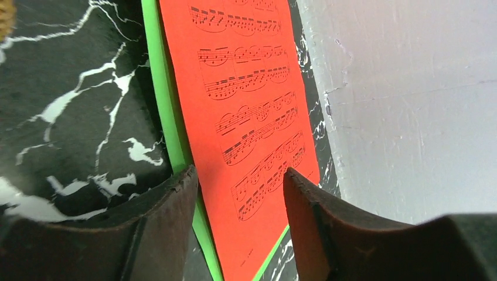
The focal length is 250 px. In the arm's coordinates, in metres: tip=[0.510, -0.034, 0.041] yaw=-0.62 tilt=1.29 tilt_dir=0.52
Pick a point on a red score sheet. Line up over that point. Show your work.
Red score sheet: pixel (230, 35)
Going straight down, the gripper lands at: (210, 174)
Error right in the image ~ 0.014 m
Error up in the image ~ 0.105 m
Image right, in the arm's axes = (cos(yaw), sin(yaw)) = (cos(-0.62), sin(-0.62)) = (0.814, -0.581)
Image up, in the arm's axes = (-sin(yaw), cos(yaw)) = (0.581, 0.814)
Move = error right * image right + error up * image up = 0.014 * (0.814, -0.581) + 0.105 * (0.581, 0.814) = (0.072, 0.077) m
Target = tip + move = (0.510, -0.034) + (0.072, 0.077) = (0.582, 0.043) m
Distance to move = sqrt(0.072**2 + 0.077**2) = 0.105 m
Lined up before the move (within 0.02 m)? 0.105 >= 0.02, so no
